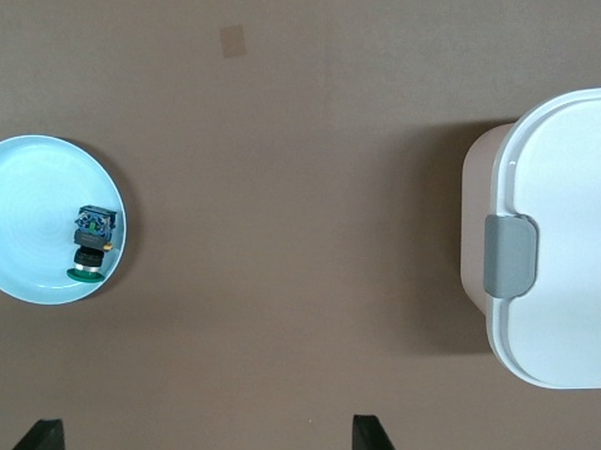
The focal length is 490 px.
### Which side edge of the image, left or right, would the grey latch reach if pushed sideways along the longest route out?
left

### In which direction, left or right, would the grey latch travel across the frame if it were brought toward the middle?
left

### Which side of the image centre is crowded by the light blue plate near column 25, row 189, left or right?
left

